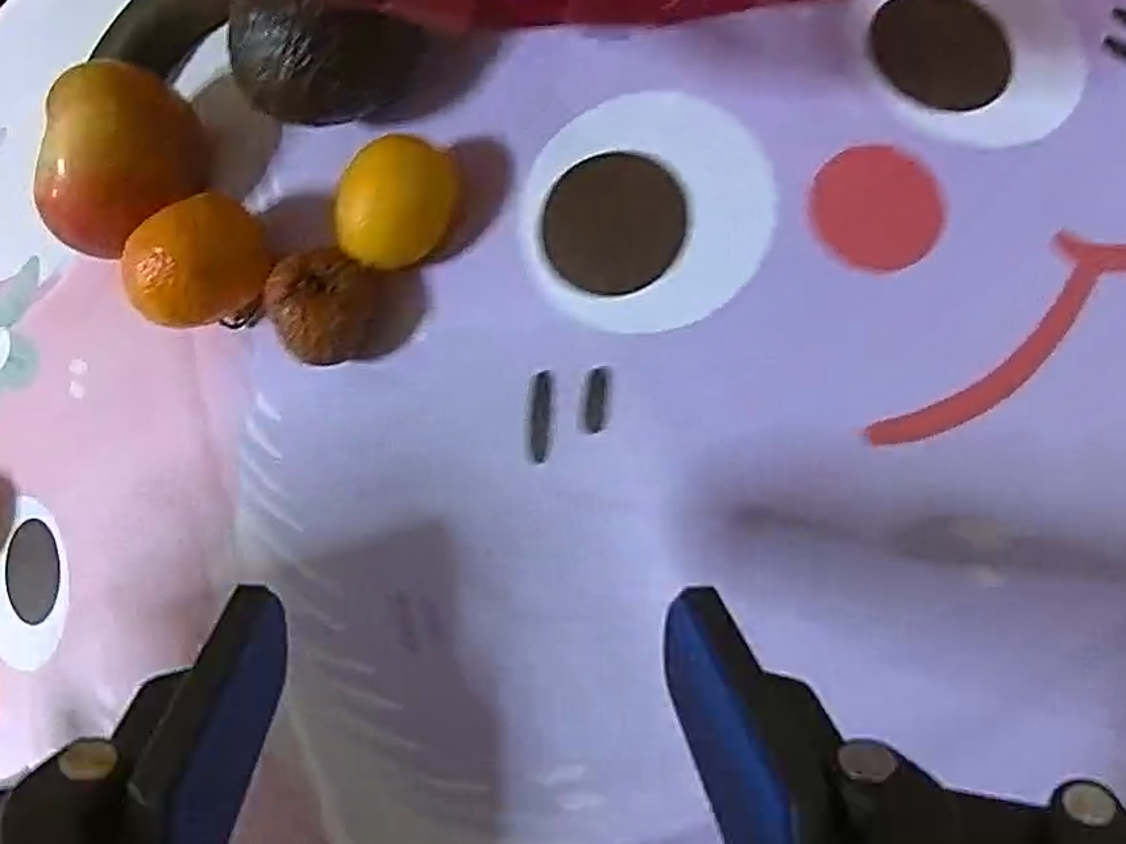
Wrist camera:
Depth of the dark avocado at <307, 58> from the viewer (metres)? about 0.200 m
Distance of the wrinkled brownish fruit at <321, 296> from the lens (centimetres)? about 20.4 cm
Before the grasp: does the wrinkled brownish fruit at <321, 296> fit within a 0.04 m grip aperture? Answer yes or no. yes
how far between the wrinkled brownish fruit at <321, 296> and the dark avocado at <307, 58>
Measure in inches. about 2.6 in
